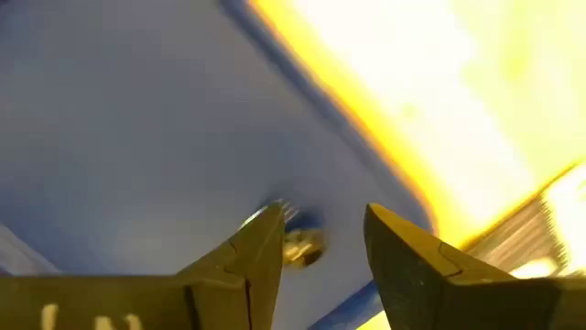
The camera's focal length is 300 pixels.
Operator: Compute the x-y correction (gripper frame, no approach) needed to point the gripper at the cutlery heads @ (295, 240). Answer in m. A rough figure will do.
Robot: left by 0.01 m; down by 0.11 m
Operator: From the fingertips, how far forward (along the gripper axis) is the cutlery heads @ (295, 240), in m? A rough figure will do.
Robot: approx. 0.15 m
